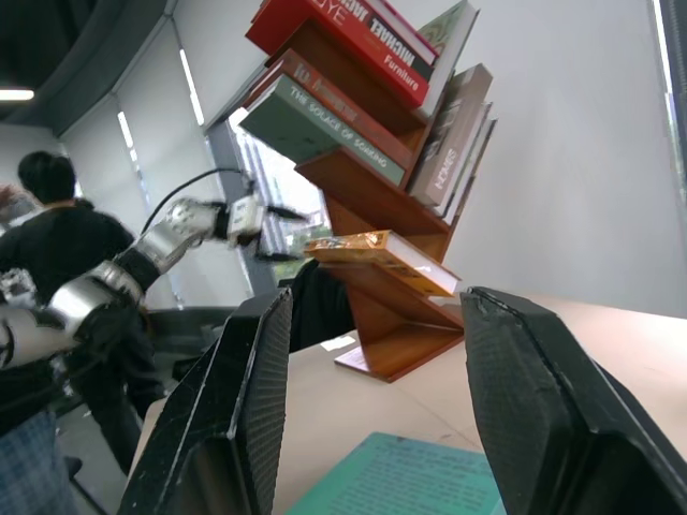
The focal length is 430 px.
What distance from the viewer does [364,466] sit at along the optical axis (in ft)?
1.308

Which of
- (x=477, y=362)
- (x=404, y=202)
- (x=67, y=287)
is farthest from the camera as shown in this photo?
(x=404, y=202)

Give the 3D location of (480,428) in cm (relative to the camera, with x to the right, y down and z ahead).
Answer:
(3.0, 3.7, 9.0)

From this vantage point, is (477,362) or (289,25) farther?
(289,25)

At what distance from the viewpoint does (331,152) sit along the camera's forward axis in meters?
0.590

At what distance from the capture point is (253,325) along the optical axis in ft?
0.248

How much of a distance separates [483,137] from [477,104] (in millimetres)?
60

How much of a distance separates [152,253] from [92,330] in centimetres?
11.5

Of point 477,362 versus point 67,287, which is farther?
point 67,287

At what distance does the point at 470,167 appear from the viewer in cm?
69.0

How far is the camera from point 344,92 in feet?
1.984

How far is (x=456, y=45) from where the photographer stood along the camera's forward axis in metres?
0.674

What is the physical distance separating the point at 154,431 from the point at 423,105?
64.1 cm

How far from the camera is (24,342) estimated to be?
0.419 meters

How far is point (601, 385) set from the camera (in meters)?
0.062

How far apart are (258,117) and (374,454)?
433 mm

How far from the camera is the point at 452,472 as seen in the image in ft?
1.161

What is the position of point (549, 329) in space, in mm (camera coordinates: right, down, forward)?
(36, 13, 71)

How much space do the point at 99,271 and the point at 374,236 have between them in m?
0.336

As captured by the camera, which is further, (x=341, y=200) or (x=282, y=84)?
(x=341, y=200)

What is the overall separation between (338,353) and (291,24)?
0.530 m

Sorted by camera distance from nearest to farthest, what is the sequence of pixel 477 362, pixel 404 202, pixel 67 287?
pixel 477 362 → pixel 67 287 → pixel 404 202

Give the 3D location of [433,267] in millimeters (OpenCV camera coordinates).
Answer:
(128, 16, 574)
